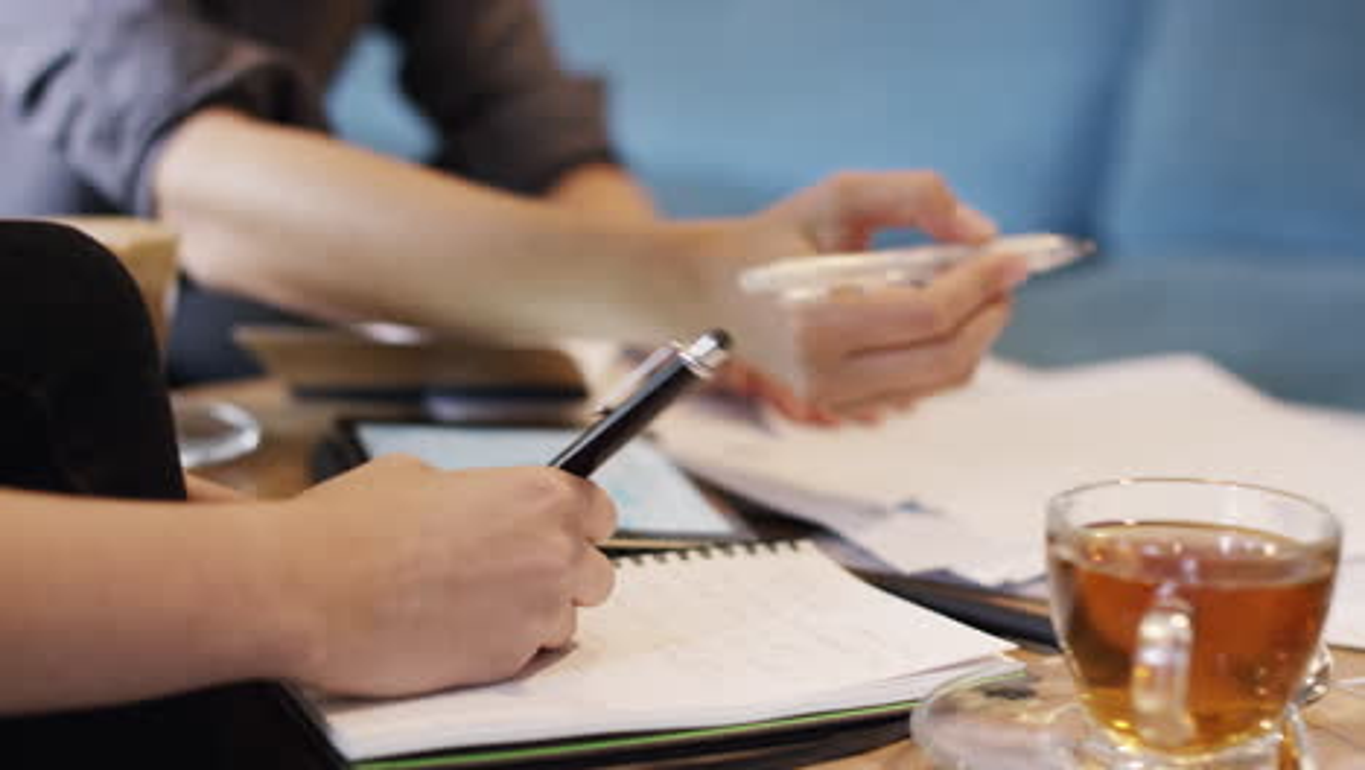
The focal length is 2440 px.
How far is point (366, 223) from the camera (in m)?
1.211
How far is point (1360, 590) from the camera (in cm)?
89.9
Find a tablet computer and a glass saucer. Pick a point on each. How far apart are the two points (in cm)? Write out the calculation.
Tablet computer: at (535, 444), depth: about 107.9 cm
Glass saucer: at (214, 433), depth: about 110.7 cm
Gap in the image plane: about 14.8 cm
Depth gap = 110.7 - 107.9 = 2.8 cm
Distance = sqrt(gap in the image plane^2 + depth gap^2) = sqrt(14.8^2 + 2.8^2) = 15.1 cm
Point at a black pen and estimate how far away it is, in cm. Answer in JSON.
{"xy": [646, 401], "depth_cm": 80.1}
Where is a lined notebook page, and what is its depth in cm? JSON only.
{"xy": [695, 660], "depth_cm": 80.1}
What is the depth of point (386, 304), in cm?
125.2
